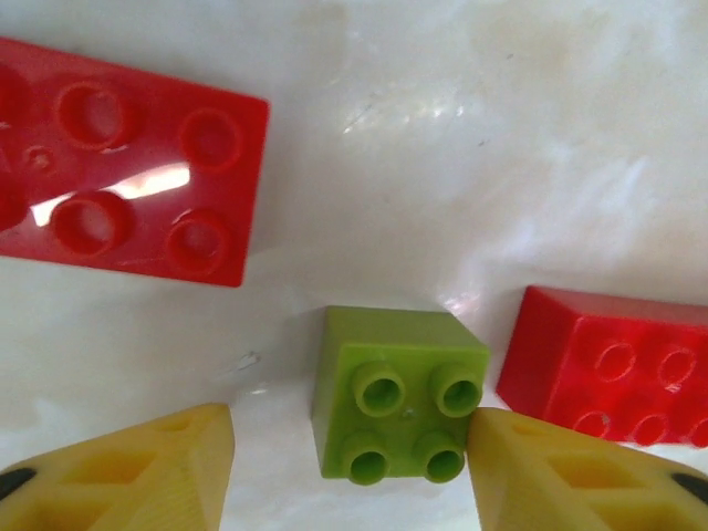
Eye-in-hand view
To stop the square lime brick @ (399, 373) from being pushed sideways into the larger red lego @ (131, 166), which side of the square lime brick @ (399, 373) should a stopper go on, left or right, as the camera sees it?

left

If the arm must approach the larger red lego @ (131, 166) from the side without crossing over the square lime brick @ (399, 373) in the image, should it come from the right or left?

left

